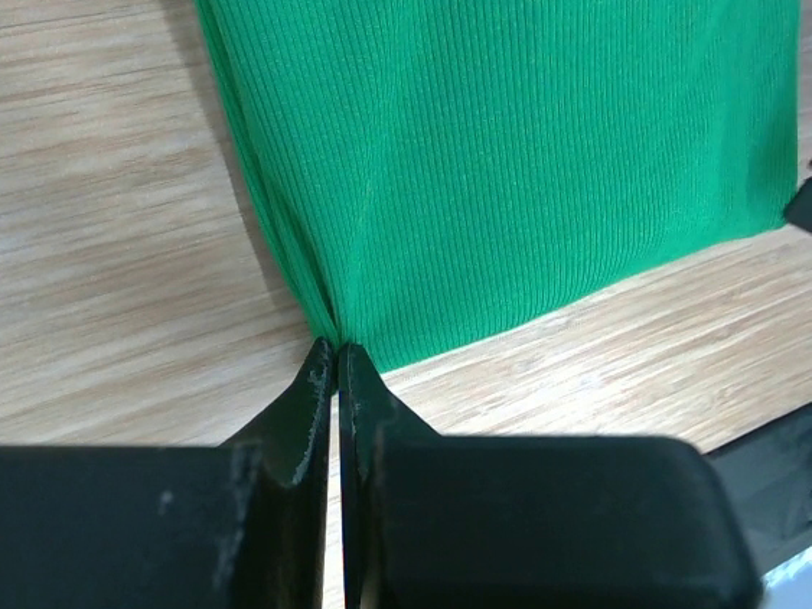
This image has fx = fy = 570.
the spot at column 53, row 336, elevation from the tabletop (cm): 0.0
